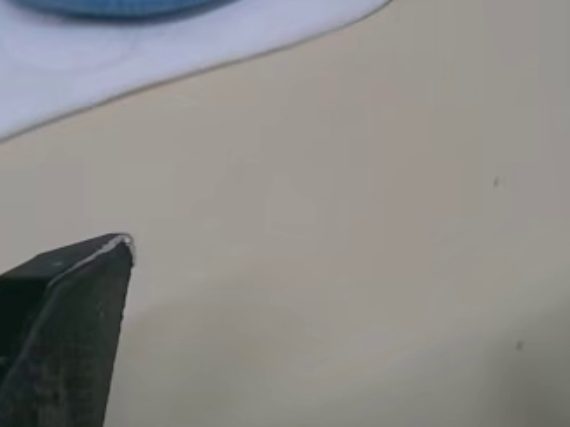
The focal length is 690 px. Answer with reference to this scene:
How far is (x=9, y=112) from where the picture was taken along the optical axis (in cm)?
17.8

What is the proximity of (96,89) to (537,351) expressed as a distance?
128mm

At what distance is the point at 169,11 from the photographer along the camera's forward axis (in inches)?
8.02

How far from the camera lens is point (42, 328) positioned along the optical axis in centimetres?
6.9

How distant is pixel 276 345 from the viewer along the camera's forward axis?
0.12m

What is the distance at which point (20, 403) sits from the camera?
6.5 cm

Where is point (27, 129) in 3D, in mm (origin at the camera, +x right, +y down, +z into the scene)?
(-65, -21, 175)

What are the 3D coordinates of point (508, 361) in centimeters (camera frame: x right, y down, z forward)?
(3.9, 2.6, 12.1)

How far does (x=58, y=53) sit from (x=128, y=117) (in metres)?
0.03

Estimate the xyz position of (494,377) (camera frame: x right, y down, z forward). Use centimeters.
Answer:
(3.6, 2.8, 11.9)

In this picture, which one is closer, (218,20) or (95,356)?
(95,356)

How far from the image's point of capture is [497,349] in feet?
0.40

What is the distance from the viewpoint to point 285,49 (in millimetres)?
197

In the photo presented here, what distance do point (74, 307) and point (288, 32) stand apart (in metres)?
0.14

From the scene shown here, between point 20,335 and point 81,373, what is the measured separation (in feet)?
0.05

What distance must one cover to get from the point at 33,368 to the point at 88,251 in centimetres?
2.4

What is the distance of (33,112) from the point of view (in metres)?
0.18

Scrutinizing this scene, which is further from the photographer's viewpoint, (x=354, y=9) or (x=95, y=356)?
(x=354, y=9)

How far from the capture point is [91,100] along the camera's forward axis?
18.2cm

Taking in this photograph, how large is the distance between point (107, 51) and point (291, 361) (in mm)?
114
